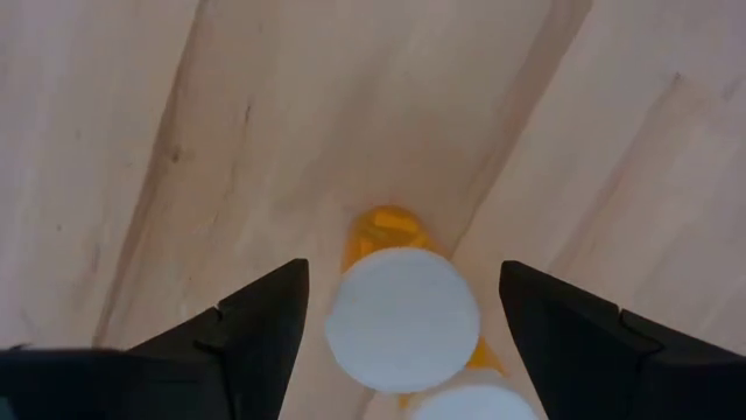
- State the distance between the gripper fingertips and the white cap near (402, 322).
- 1.6 cm
